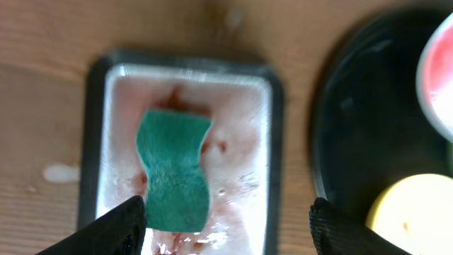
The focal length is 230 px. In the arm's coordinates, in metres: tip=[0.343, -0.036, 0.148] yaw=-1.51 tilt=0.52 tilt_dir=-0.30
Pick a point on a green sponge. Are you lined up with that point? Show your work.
Green sponge: at (172, 133)
Going straight down, the gripper lands at: (199, 164)
Error right in the picture ≈ -0.027 m
Error up in the picture ≈ 0.032 m
Picture right, in the arm's axes = (cos(yaw), sin(yaw)) = (cos(-1.51), sin(-1.51)) = (0.061, -0.998)
Picture up, in the arm's axes = (-sin(yaw), cos(yaw)) = (0.998, 0.061)
Move = error right × picture right + error up × picture up = -0.027 × (0.061, -0.998) + 0.032 × (0.998, 0.061) = (0.030, 0.029) m
Goal = tip + move = (0.343, -0.036) + (0.030, 0.029) = (0.373, -0.007) m
Distance to move = √(0.030² + 0.029²) = 0.042 m
Lined up (within 0.02 m)? 0.042 ≥ 0.02, so no
